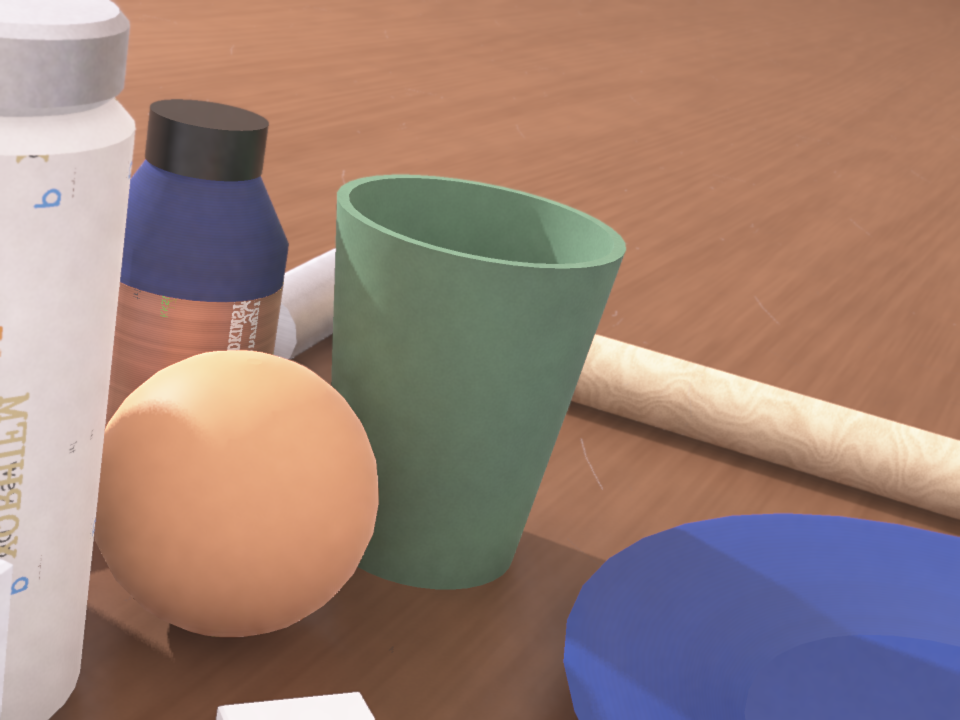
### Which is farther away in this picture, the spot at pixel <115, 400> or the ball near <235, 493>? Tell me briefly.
The spot at pixel <115, 400> is the farther one.

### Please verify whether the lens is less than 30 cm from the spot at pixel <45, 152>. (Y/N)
Y

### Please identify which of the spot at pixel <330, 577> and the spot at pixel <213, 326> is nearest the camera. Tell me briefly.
The spot at pixel <330, 577> is closer.

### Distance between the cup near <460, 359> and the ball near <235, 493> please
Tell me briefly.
It comes to 6.8 cm.

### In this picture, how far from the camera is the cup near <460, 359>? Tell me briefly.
Around 33.7 cm.

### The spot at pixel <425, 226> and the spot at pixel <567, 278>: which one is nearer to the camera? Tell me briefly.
The spot at pixel <567, 278>, it seems.

